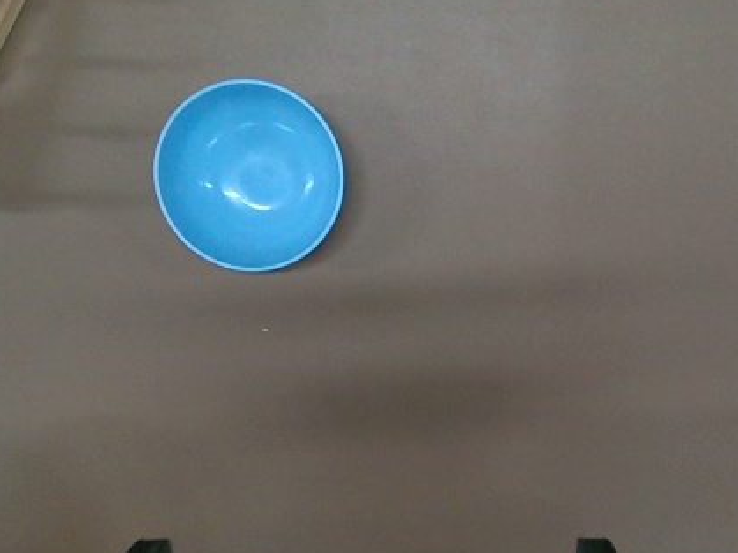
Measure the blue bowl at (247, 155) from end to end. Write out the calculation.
True span ~ 13.6 cm
Edges: (249, 80), (249, 270)
Span in pixels = 270 - 80 = 190 px
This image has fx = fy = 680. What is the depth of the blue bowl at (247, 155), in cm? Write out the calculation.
Distance from the camera = focal length * true span / span in pixels = 680 * 13.6 / 190 = 48.7 cm
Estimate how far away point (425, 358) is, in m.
0.561
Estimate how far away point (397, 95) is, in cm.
51.8
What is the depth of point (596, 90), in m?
0.518
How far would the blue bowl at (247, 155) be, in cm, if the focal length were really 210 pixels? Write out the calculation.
Distance from the camera = focal length * true span / span in pixels = 210 * 13.6 / 190 = 15.0 cm
